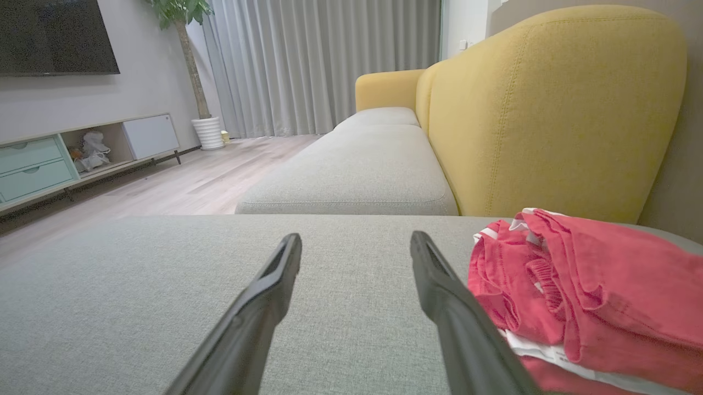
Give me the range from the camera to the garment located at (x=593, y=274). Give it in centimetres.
About 18.4 centimetres.
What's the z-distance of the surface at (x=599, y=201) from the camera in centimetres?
Looks like 48.0 centimetres.
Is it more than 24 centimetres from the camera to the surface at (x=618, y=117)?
yep
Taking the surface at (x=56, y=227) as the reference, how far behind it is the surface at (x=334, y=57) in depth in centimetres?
196.2 centimetres.
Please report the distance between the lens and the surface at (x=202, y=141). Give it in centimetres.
It's 333.0 centimetres away.
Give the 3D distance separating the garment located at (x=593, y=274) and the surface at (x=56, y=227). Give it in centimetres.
About 228.9 centimetres.
